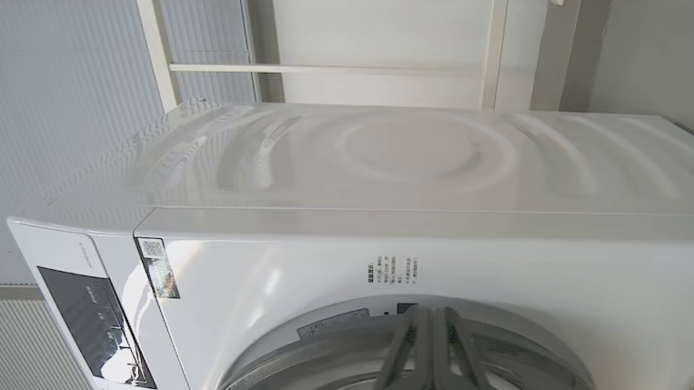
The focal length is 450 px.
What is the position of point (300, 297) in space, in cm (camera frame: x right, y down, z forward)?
(-4.2, 9.5, 41.1)

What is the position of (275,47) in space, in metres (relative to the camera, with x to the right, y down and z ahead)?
(-0.163, -0.346, 1.132)

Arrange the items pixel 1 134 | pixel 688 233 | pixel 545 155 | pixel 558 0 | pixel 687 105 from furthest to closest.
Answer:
pixel 1 134 → pixel 558 0 → pixel 687 105 → pixel 545 155 → pixel 688 233

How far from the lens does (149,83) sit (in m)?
1.163

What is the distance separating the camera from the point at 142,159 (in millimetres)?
540

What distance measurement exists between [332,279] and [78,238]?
0.217m

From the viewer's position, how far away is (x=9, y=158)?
129.5cm

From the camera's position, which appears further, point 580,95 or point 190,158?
point 580,95

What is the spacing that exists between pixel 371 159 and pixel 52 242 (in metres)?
0.311

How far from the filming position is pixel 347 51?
111.1 centimetres

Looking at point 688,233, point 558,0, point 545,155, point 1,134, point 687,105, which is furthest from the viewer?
point 1,134

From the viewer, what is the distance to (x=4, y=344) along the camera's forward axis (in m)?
1.545

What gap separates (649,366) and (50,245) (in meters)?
0.589

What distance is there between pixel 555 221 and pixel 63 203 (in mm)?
452

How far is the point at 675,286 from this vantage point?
0.358m

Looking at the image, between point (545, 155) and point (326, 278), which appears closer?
point (326, 278)

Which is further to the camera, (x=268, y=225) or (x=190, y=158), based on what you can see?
(x=190, y=158)

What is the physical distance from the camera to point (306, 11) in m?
1.089

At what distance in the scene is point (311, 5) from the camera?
1.083 meters

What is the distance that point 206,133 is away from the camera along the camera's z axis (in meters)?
0.611

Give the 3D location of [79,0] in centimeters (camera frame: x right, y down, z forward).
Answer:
(-58.1, -42.4, 110.5)

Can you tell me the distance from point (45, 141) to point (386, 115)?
3.338 ft

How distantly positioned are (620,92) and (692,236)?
594 millimetres
